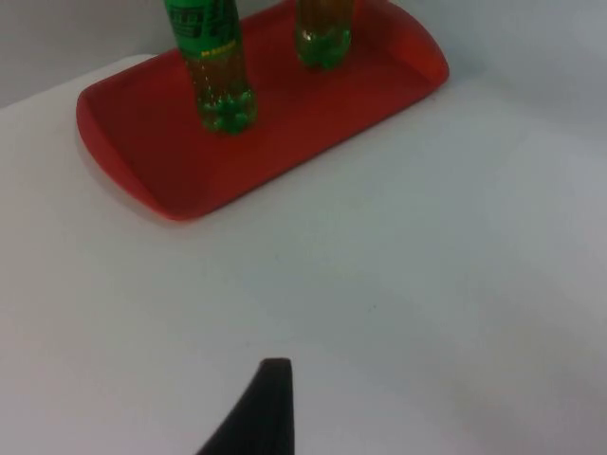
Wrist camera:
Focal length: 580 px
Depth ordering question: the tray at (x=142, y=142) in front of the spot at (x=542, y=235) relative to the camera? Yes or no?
no
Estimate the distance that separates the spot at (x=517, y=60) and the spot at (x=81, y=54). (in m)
about 0.502 m
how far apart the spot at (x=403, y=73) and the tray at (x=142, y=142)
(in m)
about 0.294 m
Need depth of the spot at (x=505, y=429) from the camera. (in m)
about 0.393 m
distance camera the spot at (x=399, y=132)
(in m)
about 0.594 m
